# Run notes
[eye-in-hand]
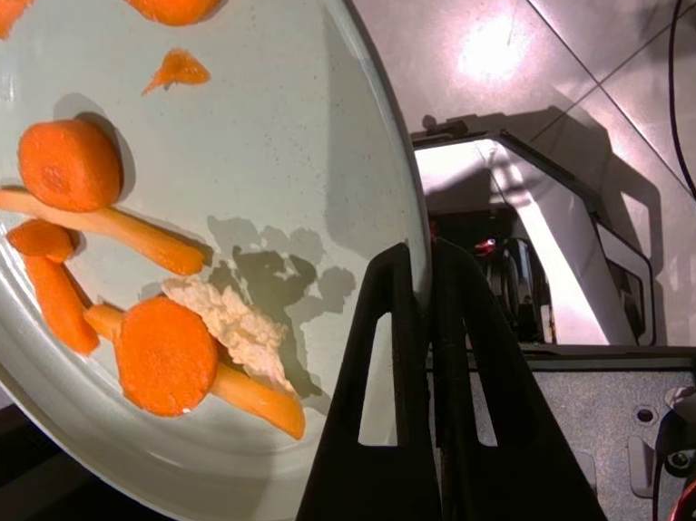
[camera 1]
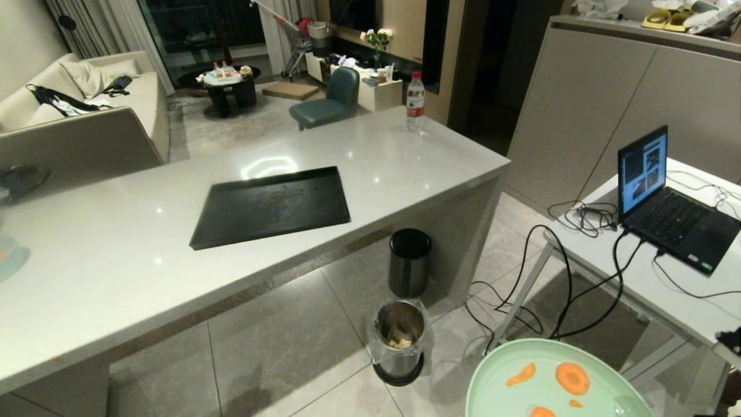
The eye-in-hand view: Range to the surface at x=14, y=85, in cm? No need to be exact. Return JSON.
{"result_cm": 20}
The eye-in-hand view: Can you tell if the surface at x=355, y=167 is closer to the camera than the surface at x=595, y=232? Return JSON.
{"result": true}
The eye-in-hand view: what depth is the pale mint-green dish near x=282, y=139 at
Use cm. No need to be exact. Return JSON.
{"result_cm": 16}
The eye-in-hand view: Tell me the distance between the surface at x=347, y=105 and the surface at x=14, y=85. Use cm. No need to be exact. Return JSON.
{"result_cm": 12}
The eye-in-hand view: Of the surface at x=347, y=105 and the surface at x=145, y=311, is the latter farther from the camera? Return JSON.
{"result": true}
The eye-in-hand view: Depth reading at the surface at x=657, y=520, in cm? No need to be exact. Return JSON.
{"result_cm": 28}
